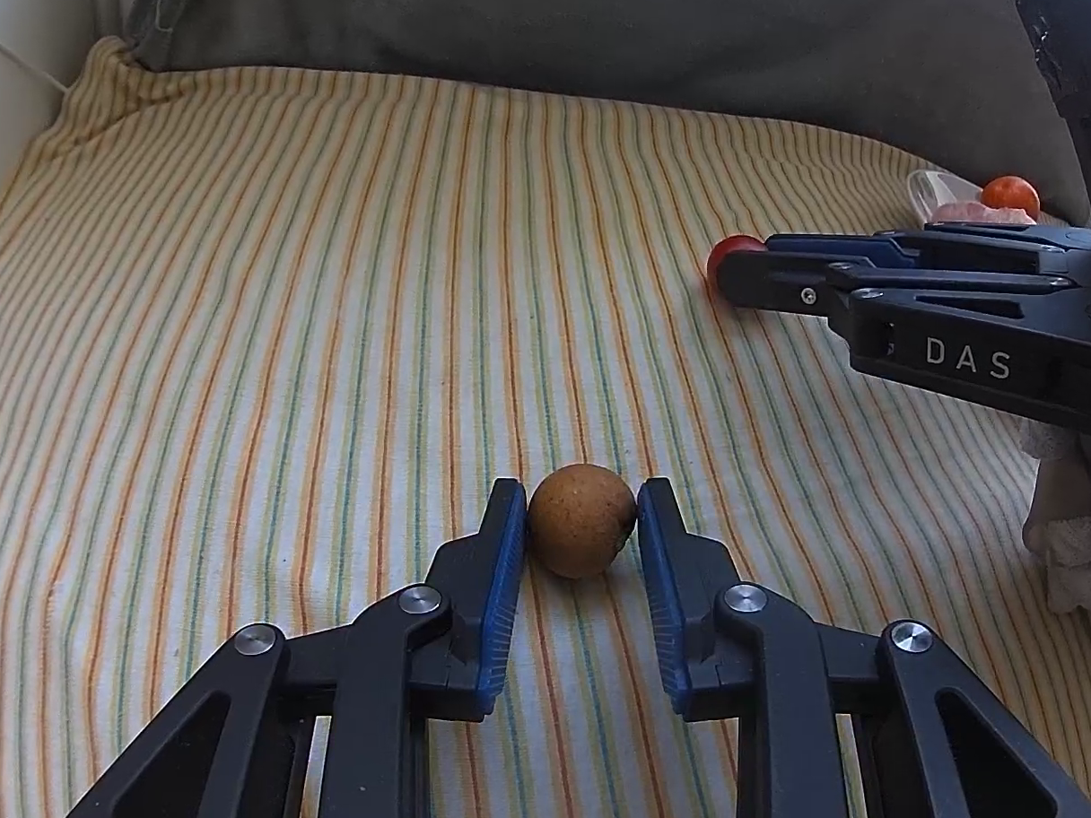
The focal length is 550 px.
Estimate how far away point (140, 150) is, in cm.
18.8
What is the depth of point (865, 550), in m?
0.138
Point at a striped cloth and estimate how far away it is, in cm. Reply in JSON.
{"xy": [306, 331], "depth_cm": 15.2}
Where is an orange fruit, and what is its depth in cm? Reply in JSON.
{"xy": [1008, 195], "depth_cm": 22.5}
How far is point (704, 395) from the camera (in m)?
0.167
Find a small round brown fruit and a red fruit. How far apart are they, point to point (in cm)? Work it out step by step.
Small round brown fruit: at (580, 520), depth ≈ 11.2 cm
Red fruit: at (718, 270), depth ≈ 17.9 cm
Difference across the image ≈ 7.8 cm
Depth difference = 17.9 - 11.2 = 6.7 cm
Distance = sqrt(difference across the image^2 + depth difference^2) = sqrt(7.8^2 + 6.7^2) = 10.3 cm
